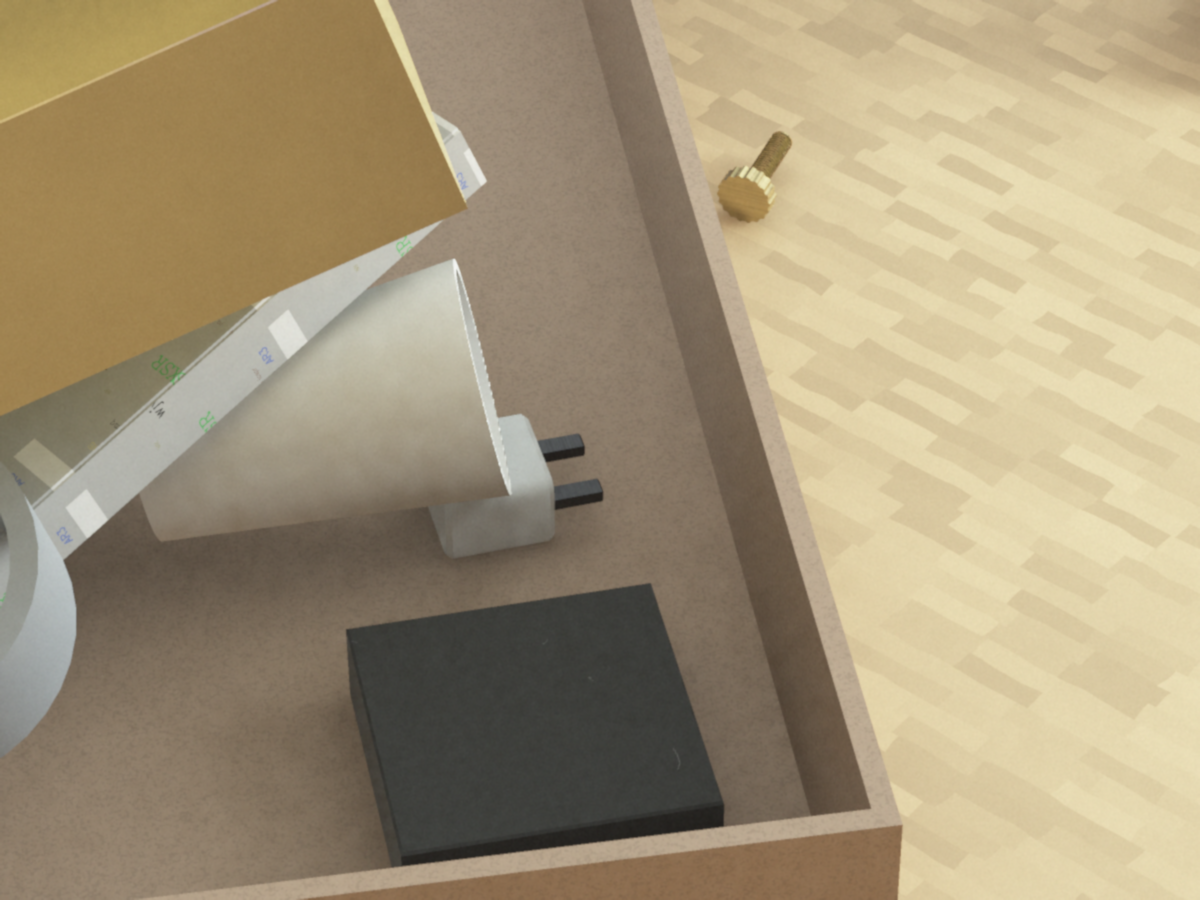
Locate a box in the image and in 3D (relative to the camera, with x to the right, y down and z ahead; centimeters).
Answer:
(529, 728), at (-2.0, 7.8, 109.8)

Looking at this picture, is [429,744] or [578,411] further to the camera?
[578,411]

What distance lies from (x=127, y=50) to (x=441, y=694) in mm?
225

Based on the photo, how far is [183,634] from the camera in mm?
1168

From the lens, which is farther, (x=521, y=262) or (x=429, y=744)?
(x=521, y=262)

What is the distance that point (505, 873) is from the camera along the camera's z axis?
99.7 cm

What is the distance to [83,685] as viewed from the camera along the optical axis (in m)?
1.152

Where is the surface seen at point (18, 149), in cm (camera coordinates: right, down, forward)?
(-14.6, -7.6, 98.3)

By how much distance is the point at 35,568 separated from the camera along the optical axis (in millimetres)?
1038

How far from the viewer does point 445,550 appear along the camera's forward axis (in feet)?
3.901

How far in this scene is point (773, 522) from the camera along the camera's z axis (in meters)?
1.119

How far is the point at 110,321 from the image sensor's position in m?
1.002

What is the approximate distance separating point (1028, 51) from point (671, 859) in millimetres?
484

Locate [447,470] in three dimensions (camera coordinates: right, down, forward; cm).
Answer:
(-4.4, 0.6, 113.8)

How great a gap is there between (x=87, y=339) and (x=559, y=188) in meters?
0.355

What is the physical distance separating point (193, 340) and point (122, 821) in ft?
0.454

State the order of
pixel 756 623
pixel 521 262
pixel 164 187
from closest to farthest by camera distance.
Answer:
pixel 164 187 < pixel 756 623 < pixel 521 262

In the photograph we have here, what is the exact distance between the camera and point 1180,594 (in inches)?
46.58
